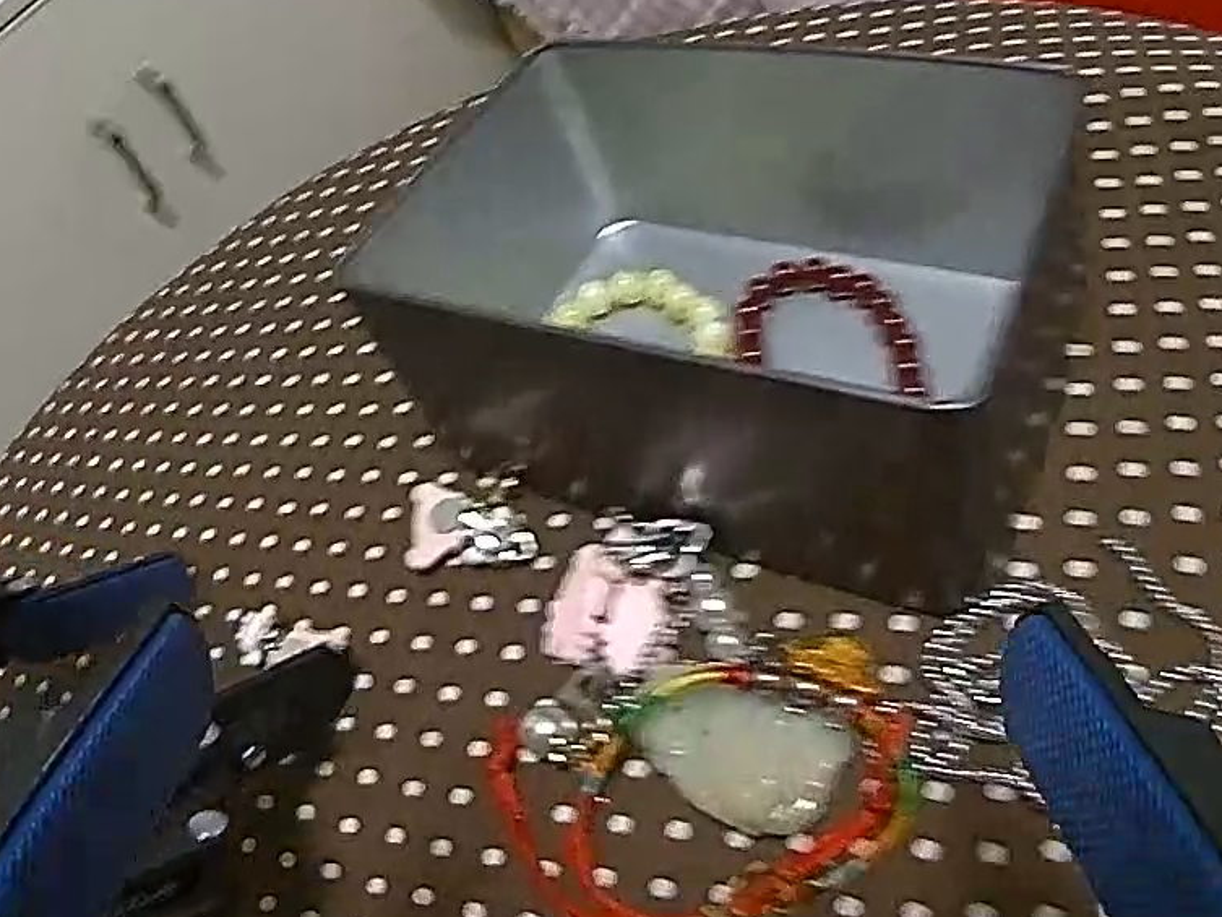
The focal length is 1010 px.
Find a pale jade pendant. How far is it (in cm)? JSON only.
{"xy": [753, 762], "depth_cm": 17.2}
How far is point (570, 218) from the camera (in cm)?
28.4
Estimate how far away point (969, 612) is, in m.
0.185
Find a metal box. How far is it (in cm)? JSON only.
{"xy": [718, 167], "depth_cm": 26.5}
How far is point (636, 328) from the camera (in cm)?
26.9
